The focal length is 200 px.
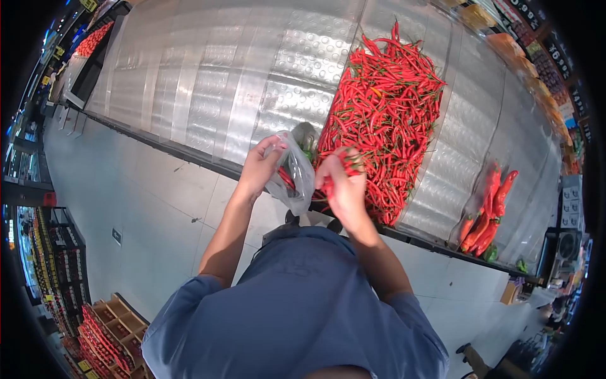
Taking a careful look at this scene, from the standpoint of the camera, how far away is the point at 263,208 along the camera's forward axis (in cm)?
167.1

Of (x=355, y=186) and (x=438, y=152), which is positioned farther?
(x=438, y=152)

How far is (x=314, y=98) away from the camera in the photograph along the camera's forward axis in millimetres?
561

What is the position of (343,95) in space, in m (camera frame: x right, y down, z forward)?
(0.119, -0.265, 0.496)

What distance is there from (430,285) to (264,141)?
7.516 ft

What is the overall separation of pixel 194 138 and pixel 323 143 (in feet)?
1.734

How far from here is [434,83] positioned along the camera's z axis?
417 mm

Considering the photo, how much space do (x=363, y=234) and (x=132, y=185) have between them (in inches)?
92.44

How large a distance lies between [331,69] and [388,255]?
0.538 metres

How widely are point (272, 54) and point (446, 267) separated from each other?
7.441ft

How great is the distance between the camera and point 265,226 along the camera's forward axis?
157.8 centimetres

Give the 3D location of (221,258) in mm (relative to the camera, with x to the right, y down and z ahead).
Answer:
(-171, 147, 372)

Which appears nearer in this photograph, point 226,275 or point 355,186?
point 355,186

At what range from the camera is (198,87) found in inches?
24.02

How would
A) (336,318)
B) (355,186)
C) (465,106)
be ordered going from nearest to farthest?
(336,318)
(355,186)
(465,106)

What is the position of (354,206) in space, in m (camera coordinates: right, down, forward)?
(0.096, 0.032, 0.346)

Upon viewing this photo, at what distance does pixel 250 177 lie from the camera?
38.4 centimetres

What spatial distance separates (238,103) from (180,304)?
0.604 meters

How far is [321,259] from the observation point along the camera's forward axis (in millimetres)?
391

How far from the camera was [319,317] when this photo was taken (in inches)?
8.23

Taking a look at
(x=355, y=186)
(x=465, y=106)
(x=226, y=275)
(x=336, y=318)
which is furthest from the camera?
(x=465, y=106)

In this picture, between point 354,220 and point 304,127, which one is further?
point 304,127

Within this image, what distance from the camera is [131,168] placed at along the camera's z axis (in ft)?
5.037
